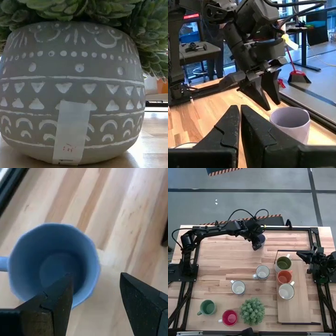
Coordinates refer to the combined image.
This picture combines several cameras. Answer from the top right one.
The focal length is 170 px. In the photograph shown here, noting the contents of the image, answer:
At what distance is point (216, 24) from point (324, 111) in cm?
204.7

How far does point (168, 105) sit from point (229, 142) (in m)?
0.738

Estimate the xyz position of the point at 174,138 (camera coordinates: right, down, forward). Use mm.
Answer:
(-245, 174, 521)

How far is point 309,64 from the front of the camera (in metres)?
3.681

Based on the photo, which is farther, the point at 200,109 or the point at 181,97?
the point at 181,97

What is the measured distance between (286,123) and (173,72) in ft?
1.534

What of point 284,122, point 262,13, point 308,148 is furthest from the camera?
point 284,122

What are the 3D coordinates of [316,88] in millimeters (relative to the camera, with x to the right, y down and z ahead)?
(927, 70, 2724)

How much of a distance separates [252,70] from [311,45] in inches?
187.55

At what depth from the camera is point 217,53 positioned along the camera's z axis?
3.651 ft

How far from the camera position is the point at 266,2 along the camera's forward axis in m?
0.347

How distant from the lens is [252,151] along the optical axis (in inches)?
2.96

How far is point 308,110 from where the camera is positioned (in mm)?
592

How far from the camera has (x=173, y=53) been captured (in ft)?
1.987

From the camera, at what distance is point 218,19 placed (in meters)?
0.375

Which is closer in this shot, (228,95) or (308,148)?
(308,148)

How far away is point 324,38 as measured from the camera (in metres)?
4.865
